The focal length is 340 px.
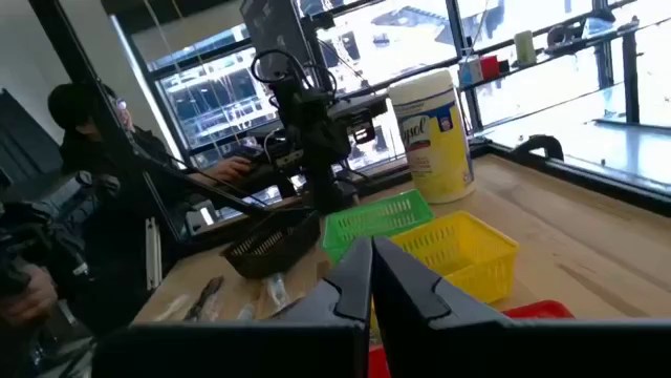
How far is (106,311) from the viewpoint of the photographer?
2.601 ft

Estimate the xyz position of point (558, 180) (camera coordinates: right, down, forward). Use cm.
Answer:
(33.7, -1.6, 52.8)

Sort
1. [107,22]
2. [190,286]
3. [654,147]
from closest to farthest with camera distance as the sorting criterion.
[190,286], [654,147], [107,22]

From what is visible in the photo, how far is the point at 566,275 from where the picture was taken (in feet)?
1.110

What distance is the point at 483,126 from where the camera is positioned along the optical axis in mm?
3450

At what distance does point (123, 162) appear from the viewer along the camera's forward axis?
0.670 meters

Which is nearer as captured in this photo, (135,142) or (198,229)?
(135,142)

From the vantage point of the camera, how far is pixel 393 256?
0.287 feet

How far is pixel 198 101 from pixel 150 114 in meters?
0.451

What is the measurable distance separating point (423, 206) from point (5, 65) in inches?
131.82

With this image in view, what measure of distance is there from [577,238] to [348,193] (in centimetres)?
42.4

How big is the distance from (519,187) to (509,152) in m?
0.135

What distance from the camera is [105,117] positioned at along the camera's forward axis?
64.4 centimetres

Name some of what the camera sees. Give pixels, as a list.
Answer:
- person (81, 154)

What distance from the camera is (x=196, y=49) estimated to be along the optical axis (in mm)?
3065

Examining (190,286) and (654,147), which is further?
(654,147)

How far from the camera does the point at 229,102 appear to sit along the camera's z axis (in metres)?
3.268

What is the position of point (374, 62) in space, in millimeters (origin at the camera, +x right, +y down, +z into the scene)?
(327, -1282, 3416)
